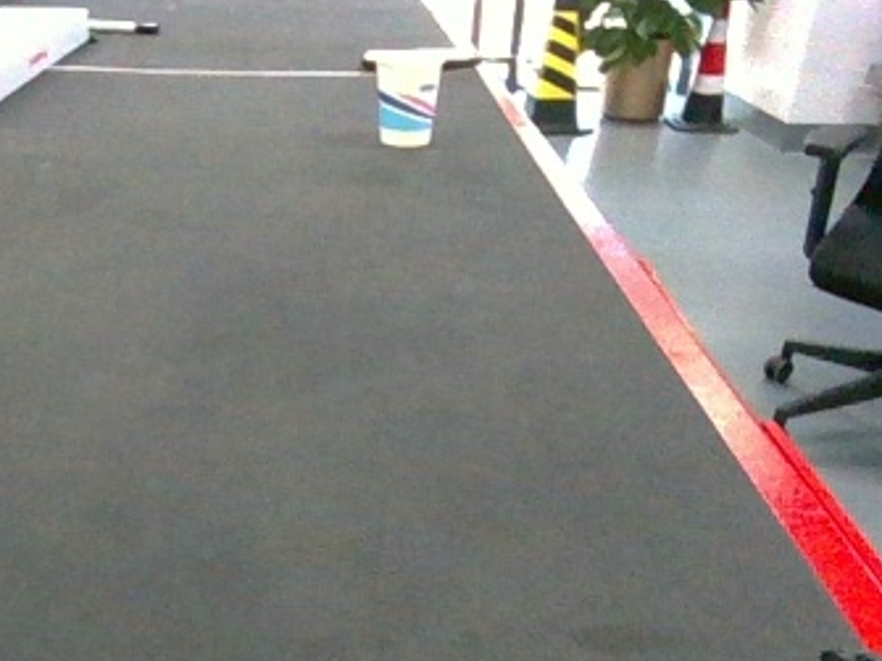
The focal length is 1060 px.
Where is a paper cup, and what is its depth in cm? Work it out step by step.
Pixel: (406, 77)
Edge pixels: (408, 53), (408, 146)
Apparent size = 146 − 53 = 93 px
Physical size ≈ 9.1 cm
Distance = focal length × physical size ÷ apparent size = 1060 × 9.1 ÷ 93 = 103.7 cm
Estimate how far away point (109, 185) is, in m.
0.979
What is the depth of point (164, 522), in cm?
50.6
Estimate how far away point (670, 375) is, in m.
0.667
